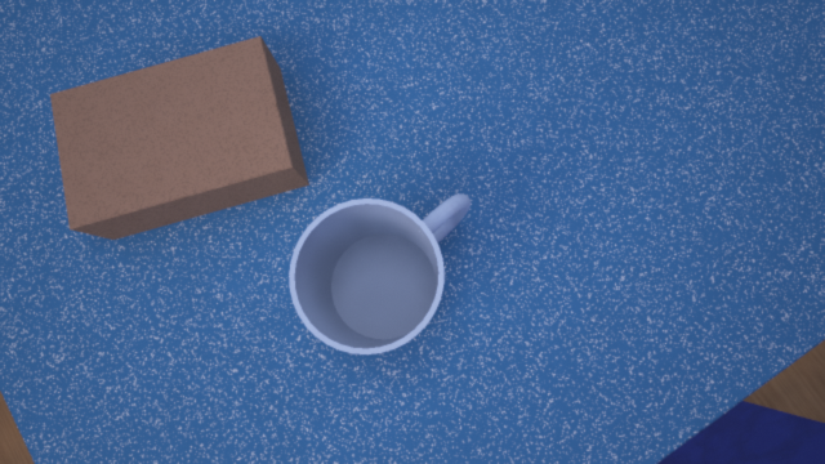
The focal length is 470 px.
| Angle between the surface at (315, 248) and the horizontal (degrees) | 90 |
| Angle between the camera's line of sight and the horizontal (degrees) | 80 |
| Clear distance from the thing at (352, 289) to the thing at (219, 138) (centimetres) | 6 |
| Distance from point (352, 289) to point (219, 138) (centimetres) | 14 |
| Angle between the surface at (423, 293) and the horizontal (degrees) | 0 |
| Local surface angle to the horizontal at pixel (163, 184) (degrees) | 0 |
